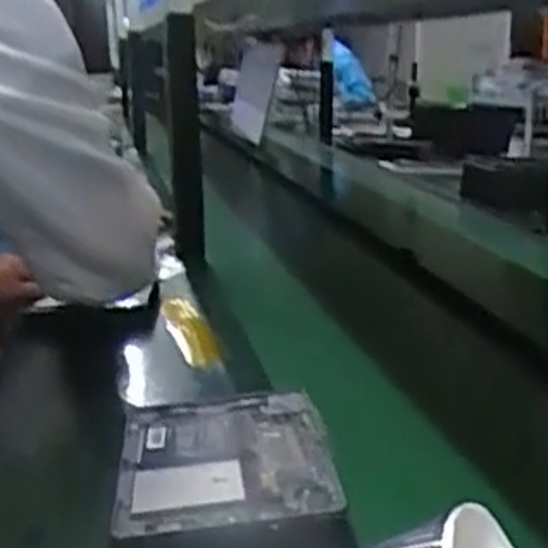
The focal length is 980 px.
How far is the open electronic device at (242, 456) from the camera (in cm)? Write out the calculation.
Edges: (111, 517), (343, 490)
Physical size ~ 19.1 cm
Apparent size = sqrt((343 - 111)**2 + (517 - 490)**2) = 234 px
Distance = focal length * physical size / apparent size = 980 * 19.1 / 234 = 80.0 cm
